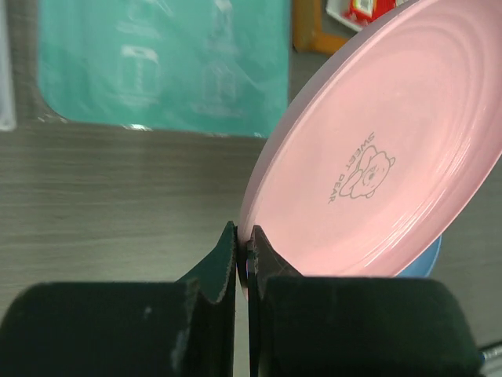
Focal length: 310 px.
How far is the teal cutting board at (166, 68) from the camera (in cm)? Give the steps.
Real size ~ 25.2 cm
Edges: (38, 68), (288, 68)
Size in the image = 288 - 38 = 250 px
Depth = focal length * real size / size in the image = 310 * 25.2 / 250 = 31.2 cm
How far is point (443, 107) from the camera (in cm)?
17.7
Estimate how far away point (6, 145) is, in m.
0.259
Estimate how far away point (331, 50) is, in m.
0.364
